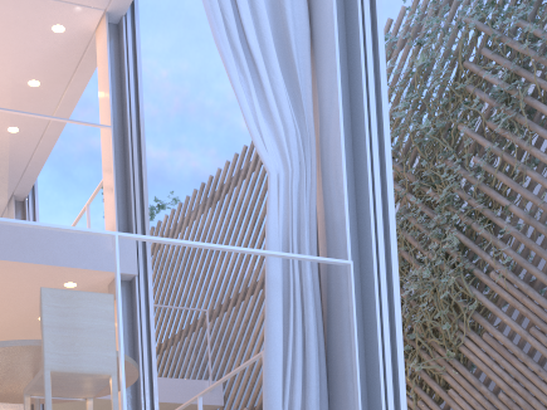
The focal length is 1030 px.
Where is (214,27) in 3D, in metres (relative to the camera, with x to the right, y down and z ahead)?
(-0.16, -0.44, 3.16)

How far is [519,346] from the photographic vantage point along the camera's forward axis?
16.0ft

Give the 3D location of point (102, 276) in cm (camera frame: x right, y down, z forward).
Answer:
(-74, 29, 472)

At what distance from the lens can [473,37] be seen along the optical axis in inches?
221

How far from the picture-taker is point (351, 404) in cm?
281

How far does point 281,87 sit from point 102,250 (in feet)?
5.80

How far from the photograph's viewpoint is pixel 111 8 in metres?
5.17

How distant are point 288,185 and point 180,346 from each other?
186 inches

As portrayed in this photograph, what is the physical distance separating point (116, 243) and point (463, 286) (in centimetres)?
289

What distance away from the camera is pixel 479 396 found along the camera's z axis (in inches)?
194

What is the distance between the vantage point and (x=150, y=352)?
4.64 metres

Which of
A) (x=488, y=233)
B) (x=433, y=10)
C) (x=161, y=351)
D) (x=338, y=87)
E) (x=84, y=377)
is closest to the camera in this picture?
(x=84, y=377)

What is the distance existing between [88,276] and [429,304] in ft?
5.68

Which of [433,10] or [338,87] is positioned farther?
[433,10]

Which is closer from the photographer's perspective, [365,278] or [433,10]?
[365,278]

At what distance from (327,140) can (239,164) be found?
13.8 ft

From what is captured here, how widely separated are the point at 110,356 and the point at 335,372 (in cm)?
64

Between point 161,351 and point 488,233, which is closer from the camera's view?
point 488,233

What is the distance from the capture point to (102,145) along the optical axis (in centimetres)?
507

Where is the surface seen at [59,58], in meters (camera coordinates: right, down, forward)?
(-1.02, -0.64, 5.47)

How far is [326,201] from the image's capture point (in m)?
3.10

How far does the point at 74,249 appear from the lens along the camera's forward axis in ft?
15.3

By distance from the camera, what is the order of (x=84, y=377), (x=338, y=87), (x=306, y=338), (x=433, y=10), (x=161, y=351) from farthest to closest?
(x=161, y=351)
(x=433, y=10)
(x=338, y=87)
(x=306, y=338)
(x=84, y=377)
